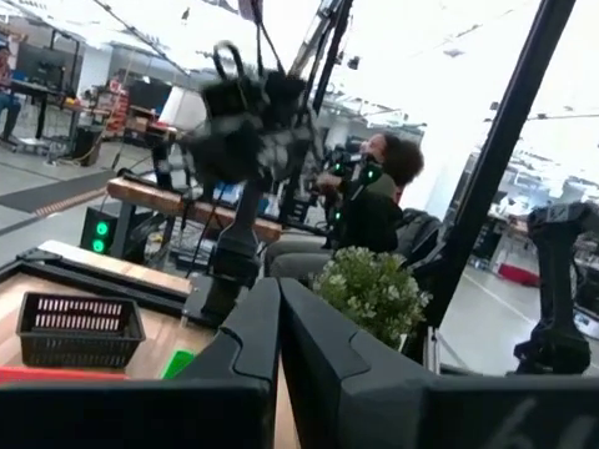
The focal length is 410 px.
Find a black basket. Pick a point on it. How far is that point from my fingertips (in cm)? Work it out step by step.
Where the fingertips would meet: at (283, 298), depth ≈ 11.0 cm
Black basket: at (61, 324), depth ≈ 58.6 cm
Forward = object depth - fingertip depth = 58.6 - 11.0 = 47.6 cm
Right of the fingertips ≈ -27.8 cm
Down from the fingertips ≈ 12.2 cm
Total distance = √(forward² + right² + down²) = √(47.6² + (-27.8)² + 12.2²) = 56.5 cm
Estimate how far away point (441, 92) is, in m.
4.537
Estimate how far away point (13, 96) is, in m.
5.172
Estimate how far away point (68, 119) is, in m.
5.312
